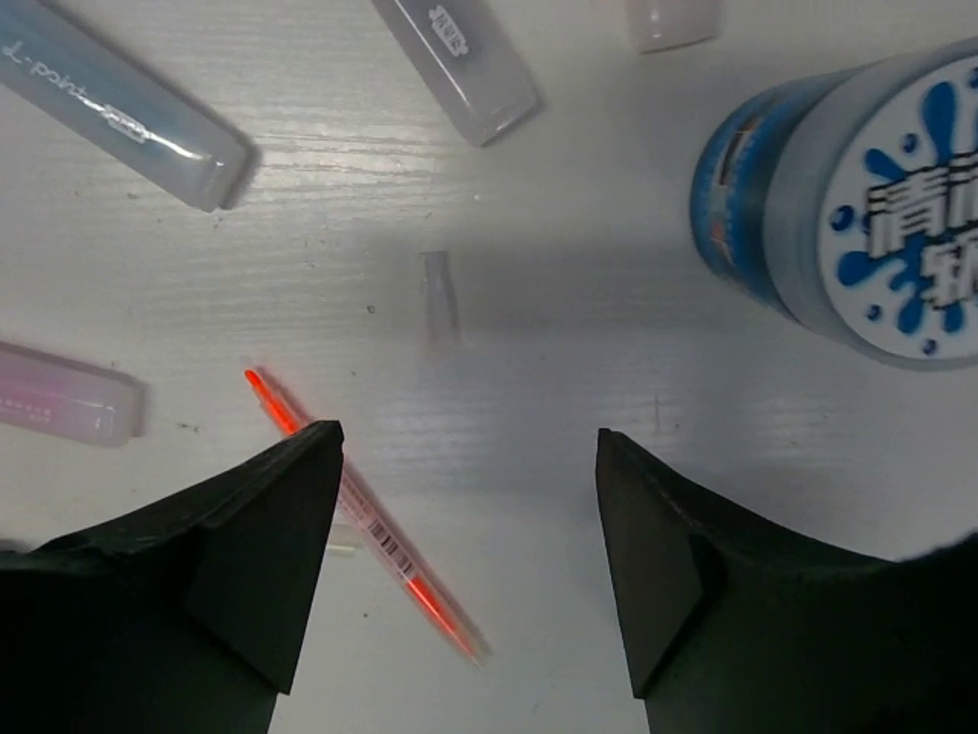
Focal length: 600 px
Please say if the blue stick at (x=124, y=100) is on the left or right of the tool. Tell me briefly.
For the blue stick at (x=124, y=100), it's left.
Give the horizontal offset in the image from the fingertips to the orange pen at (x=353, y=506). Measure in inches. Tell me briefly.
1.6 in left, roughly.
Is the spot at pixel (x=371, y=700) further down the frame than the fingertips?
Yes.
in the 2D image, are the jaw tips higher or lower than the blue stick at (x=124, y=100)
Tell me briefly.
In the 2D image, the jaw tips appear lower than the blue stick at (x=124, y=100).
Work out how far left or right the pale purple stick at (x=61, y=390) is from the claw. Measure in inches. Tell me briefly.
Approximately 5.1 in left.
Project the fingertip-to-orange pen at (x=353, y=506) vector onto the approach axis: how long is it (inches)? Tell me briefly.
About 0.5 in, forward only.
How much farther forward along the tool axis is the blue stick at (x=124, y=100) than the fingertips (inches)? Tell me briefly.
Approximately 2.8 in.
